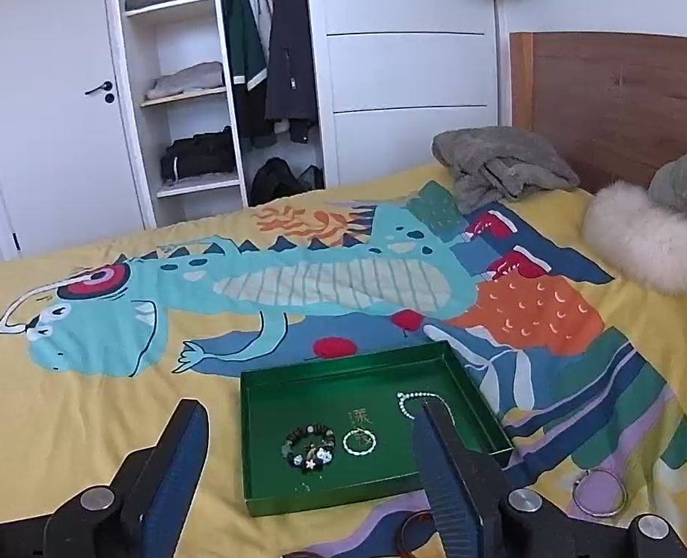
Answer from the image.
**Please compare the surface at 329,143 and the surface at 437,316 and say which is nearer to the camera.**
the surface at 437,316

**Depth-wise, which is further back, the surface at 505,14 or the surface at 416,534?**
the surface at 505,14

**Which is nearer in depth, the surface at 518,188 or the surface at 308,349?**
the surface at 308,349

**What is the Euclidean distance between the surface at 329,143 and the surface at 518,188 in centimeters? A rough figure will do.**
about 91 centimetres

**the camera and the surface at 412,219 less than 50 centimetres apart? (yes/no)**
no

